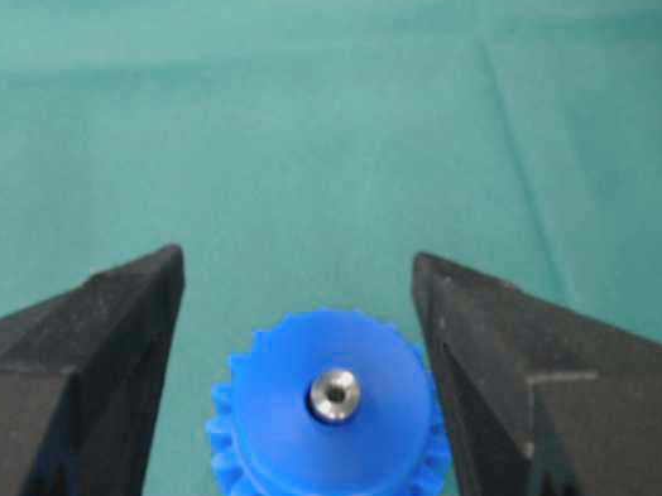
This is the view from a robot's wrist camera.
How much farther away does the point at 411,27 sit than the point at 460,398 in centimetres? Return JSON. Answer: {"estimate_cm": 19.2}
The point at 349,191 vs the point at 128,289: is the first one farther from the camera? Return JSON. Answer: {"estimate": true}
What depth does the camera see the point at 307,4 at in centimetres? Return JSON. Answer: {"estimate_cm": 33.6}
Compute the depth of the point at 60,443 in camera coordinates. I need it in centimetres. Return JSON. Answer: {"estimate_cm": 9.1}
